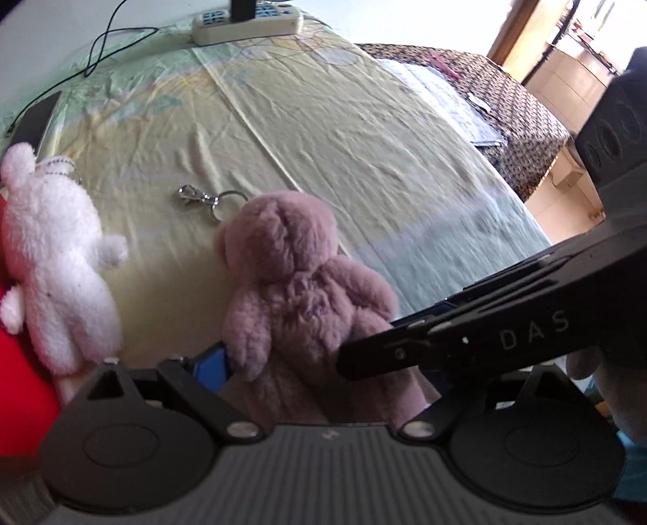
Please determine how far apart the yellow-green sheet seen at x=364, y=141 and the spot at x=385, y=12 are. Answer in cm. Digits only. -> 64.9
Between the pink plush bear seen at x=299, y=291 and the white power strip seen at x=247, y=26, how far is it? Answer in cm. Digits only. -> 41.0
Give me the depth of the pink plush bear seen at x=299, y=291. Answer in cm. Digits only. -> 14.2
